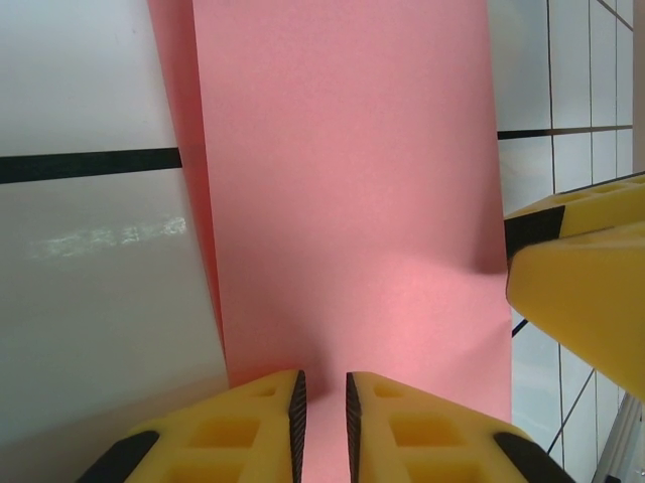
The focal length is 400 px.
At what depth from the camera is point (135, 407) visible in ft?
0.243

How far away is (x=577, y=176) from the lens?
0.286 meters

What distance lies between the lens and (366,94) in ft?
0.366

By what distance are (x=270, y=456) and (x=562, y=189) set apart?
269mm

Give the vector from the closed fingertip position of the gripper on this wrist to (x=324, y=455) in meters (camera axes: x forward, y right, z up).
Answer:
(0.013, 0.000, -0.023)

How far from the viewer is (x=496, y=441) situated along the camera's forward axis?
0.061 m

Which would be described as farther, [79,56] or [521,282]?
[521,282]

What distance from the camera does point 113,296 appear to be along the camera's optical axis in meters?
0.071

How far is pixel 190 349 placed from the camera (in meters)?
0.081

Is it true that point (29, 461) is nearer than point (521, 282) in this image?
Yes

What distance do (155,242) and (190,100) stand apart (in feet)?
0.096

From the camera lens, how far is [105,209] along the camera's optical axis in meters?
0.069

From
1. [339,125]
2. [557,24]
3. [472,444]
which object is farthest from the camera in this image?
[557,24]

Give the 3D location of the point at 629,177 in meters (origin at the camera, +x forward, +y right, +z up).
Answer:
(0.137, 0.107, 0.023)

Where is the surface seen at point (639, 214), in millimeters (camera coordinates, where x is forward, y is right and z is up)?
(117, 95, 9)

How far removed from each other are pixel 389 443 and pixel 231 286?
0.149 ft

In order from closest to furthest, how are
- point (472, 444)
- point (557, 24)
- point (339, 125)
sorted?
point (472, 444), point (339, 125), point (557, 24)

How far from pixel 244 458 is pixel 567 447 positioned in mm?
322

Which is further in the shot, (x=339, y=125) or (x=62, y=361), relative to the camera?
(x=339, y=125)

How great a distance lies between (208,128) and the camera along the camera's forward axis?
0.082 meters

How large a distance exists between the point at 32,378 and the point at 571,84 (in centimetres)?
32.5

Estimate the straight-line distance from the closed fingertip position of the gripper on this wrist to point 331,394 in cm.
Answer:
1.6

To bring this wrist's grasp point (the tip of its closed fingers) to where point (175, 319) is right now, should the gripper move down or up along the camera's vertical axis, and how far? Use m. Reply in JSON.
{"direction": "up", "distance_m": 0.019}

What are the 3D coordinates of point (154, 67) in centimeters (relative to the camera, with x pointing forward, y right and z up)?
(7.4, -3.1, 3.3)

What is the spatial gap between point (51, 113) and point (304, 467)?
0.097 metres

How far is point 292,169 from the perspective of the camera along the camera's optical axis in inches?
3.83

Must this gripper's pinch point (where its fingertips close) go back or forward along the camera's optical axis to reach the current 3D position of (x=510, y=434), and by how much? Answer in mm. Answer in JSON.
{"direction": "back", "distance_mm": 31}
